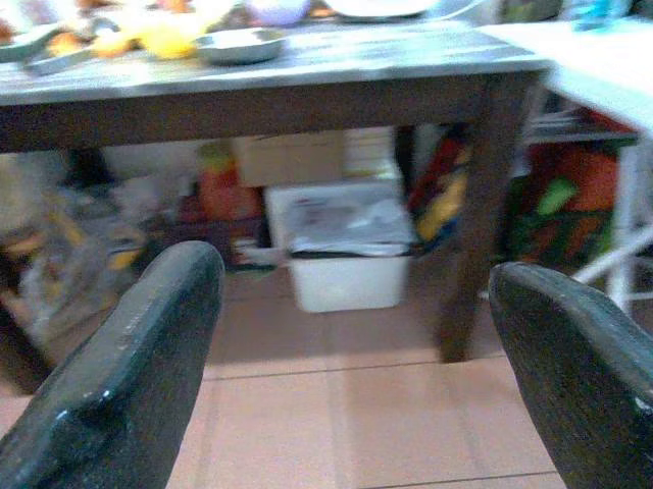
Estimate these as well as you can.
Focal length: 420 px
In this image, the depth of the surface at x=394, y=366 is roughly 39.6 in.
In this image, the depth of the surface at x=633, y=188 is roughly 29.0 in.
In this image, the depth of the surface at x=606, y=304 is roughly 2.9 in.
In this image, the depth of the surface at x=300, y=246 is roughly 39.3 in.
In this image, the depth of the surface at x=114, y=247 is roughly 43.0 in.
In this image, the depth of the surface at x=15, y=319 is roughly 34.6 in.
